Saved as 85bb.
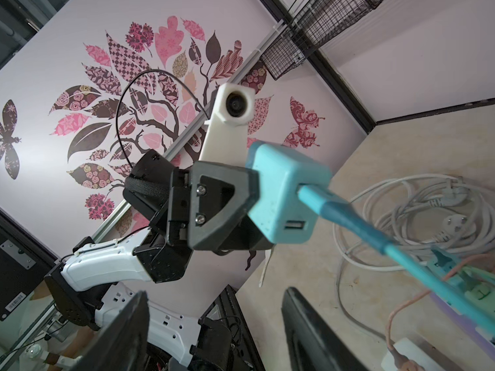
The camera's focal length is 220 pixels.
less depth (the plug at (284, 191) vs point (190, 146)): the plug at (284, 191)
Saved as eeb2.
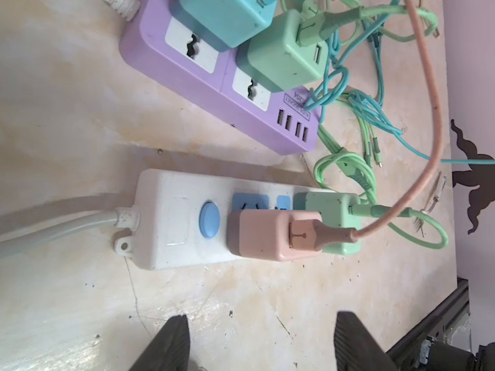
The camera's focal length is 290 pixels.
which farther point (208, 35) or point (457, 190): point (457, 190)
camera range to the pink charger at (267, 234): 16.1 centimeters
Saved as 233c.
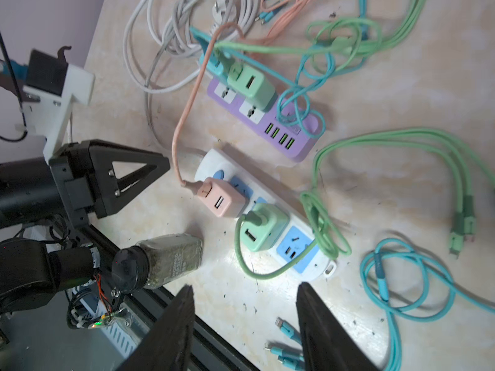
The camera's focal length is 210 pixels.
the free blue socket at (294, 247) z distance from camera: 22.3 centimeters
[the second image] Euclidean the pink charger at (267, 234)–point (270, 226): 0.4 centimeters
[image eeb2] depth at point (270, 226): 16.0 centimeters
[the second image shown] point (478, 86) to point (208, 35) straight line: 74.4 centimeters
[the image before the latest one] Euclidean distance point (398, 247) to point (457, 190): 38.5 centimeters
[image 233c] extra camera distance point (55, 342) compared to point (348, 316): 20.8 centimeters
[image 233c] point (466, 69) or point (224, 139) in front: point (466, 69)
